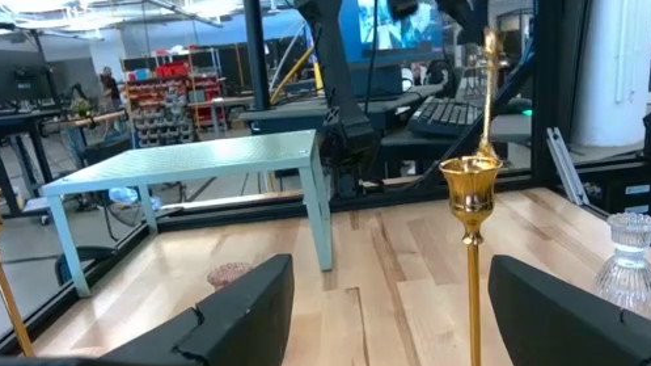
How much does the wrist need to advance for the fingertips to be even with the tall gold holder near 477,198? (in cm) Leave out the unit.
10.4
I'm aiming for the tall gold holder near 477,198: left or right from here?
right
